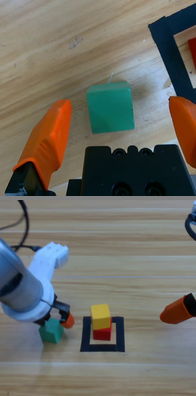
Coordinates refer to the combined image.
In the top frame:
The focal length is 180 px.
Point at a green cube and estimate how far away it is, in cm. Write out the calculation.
Location: (110, 106)
Endpoints: (88, 109), (132, 104)
Span in the image = √((132 - 88)² + (109 - 104)²) = 44 px
True span ≈ 3.9 cm
Distance = focal length × true span / span in the image = 180 × 3.9 / 44 = 16.0 cm
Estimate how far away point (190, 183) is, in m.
0.07
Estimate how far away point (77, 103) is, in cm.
20.3
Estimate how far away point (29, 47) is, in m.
0.19
